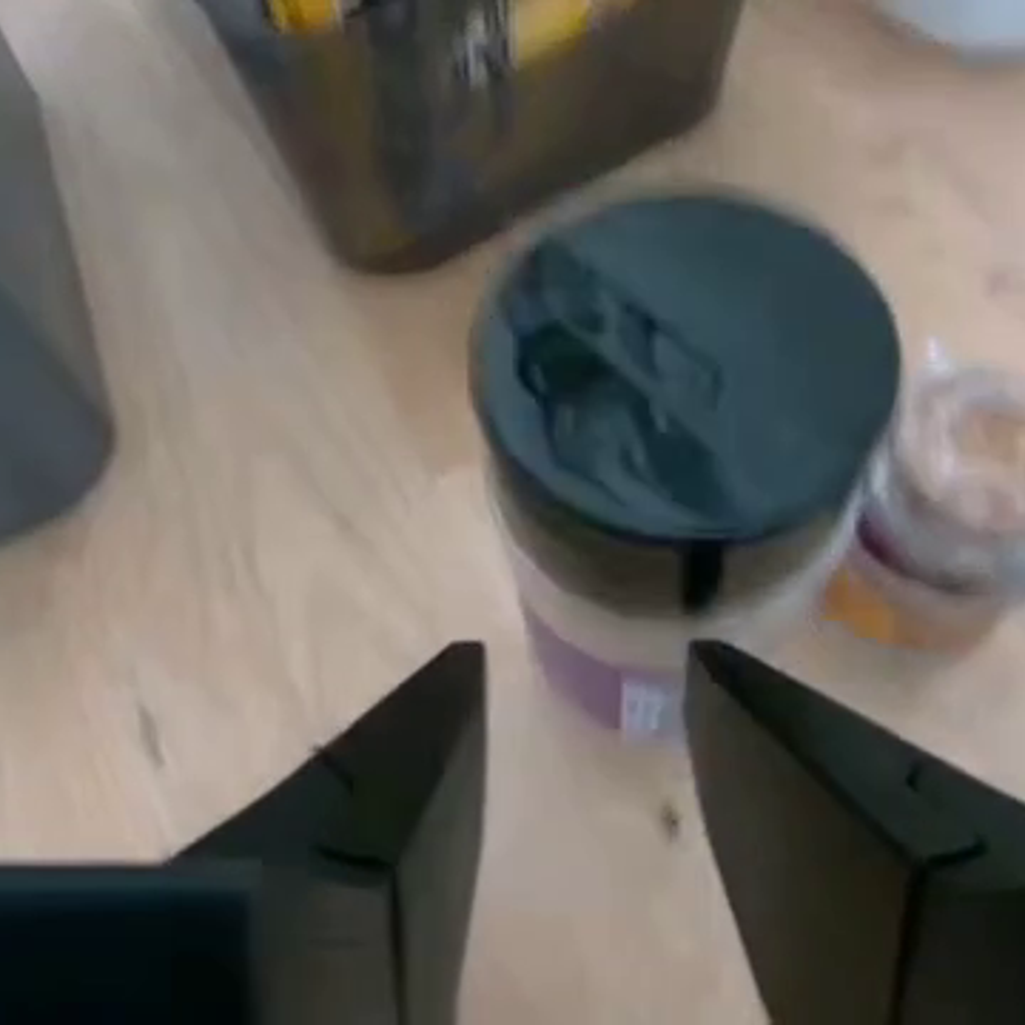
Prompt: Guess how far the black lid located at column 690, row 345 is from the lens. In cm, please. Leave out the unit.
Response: 9.7

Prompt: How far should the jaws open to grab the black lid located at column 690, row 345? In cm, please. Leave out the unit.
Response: 4.4

